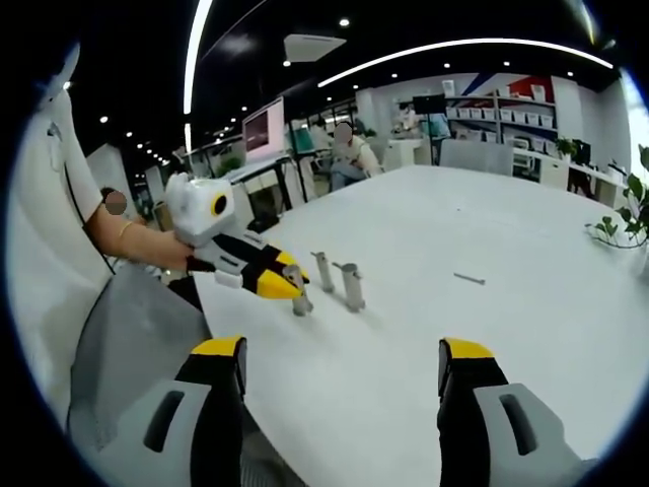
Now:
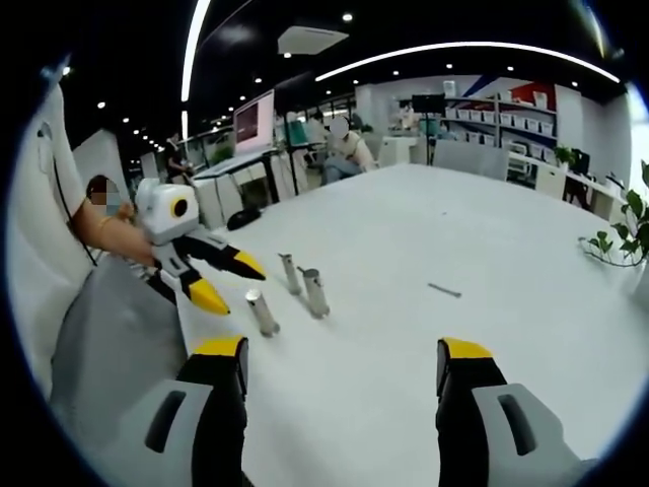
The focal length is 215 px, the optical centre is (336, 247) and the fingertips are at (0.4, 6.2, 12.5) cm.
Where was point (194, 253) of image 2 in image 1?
[235, 252]
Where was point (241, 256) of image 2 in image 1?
[281, 256]
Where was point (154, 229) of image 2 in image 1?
[192, 230]
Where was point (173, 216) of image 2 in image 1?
[213, 214]
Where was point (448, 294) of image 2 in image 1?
[472, 282]
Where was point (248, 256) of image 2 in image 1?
[287, 256]
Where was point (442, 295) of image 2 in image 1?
[467, 283]
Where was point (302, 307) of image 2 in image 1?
[337, 303]
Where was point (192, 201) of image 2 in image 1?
[230, 198]
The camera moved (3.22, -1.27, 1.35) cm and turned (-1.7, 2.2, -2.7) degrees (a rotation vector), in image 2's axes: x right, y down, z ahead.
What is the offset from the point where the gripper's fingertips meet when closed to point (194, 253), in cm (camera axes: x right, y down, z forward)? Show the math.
In image 1: (235, 252)
Lens distortion: too large to triangulate
Depth ≈ 24.1 cm
Right of the camera ≈ -18.9 cm
Down from the camera ≈ 0.8 cm
From the fingertips = (right, down, depth) - fingertips = (-18.9, 0.8, 24.1) - (0.4, 6.2, 12.5) = (-19.3, -5.4, 11.6) cm
Between the fingers? no
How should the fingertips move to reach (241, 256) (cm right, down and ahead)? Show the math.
In image 1: (281, 256)
Lens distortion: too large to triangulate
Depth ≈ 25.2 cm
Right of the camera ≈ -11.8 cm
Down from the camera ≈ 1.1 cm
From the fingertips = (right, down, depth) - fingertips = (-11.8, 1.1, 25.2) - (0.4, 6.2, 12.5) = (-12.2, -5.1, 12.7) cm
Between the fingers? no
